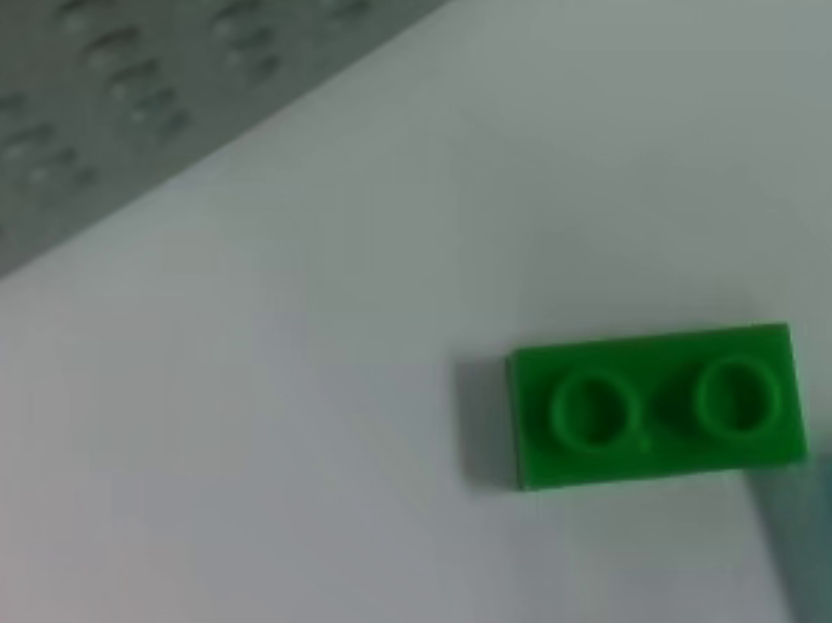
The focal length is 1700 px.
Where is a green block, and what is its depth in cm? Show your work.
Pixel: (657, 406)
Edges: (516, 420), (797, 393)
Apparent size = sqrt((797 - 516)^2 + (420 - 393)^2) = 282 px
Real size ≈ 3.1 cm
Distance = focal length * real size / apparent size = 1700 * 3.1 / 282 = 18.7 cm
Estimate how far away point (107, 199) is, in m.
0.175
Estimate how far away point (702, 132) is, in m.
0.201
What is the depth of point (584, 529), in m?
0.194
